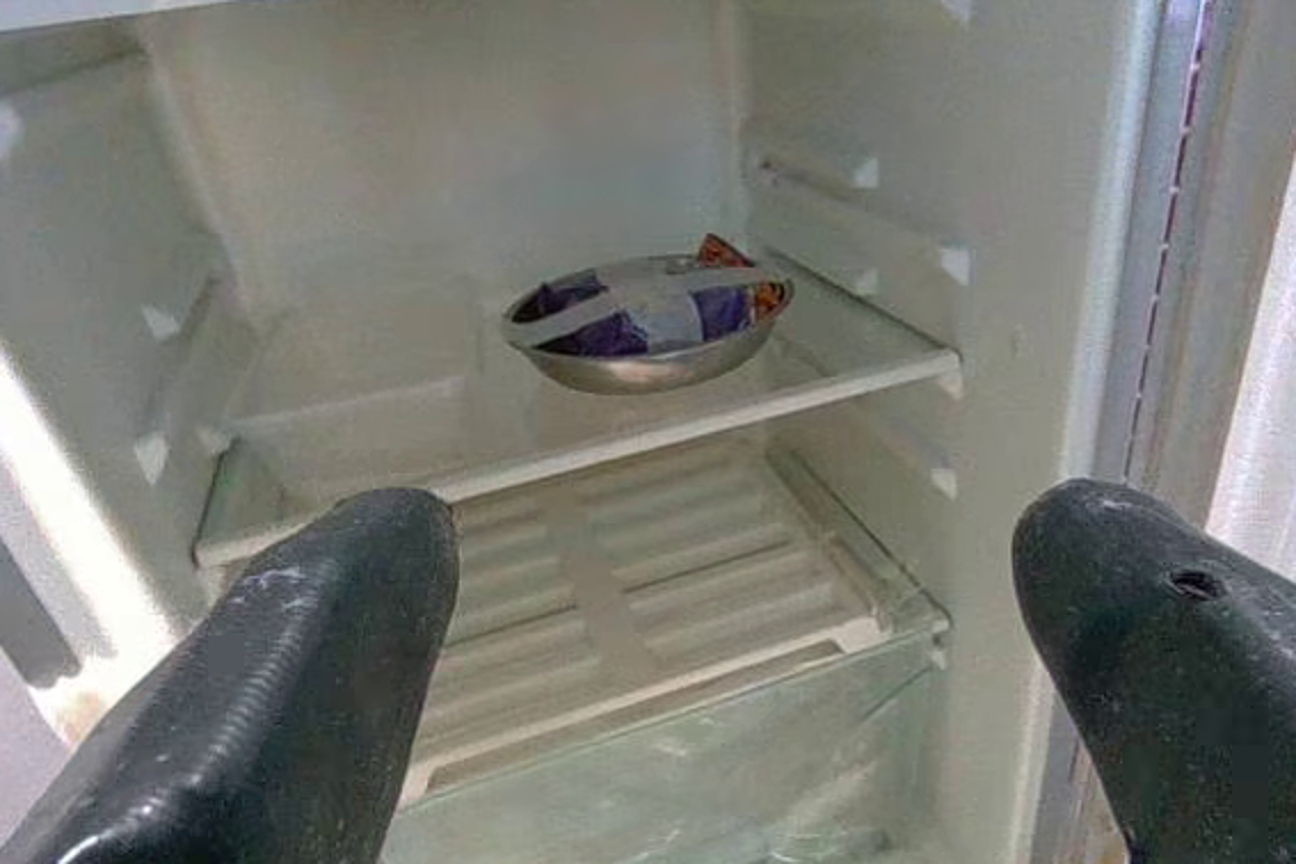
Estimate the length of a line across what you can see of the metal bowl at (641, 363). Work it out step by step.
Physical span: about 11.0 cm
Edge pixels: (548, 375), (757, 350)
Apparent span = sqrt((757 - 548)^2 + (375 - 350)^2) = 210 px
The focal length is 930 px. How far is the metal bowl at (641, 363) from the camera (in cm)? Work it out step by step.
Distance = focal length * physical span / apparent span = 930 * 11.0 / 210 = 48.7 cm
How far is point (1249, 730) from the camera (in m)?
0.066
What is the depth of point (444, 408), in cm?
42.8
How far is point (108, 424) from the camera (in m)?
0.346
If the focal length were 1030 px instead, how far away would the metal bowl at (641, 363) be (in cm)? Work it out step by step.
Distance = focal length * physical span / apparent span = 1030 * 11.0 / 210 = 54.0 cm
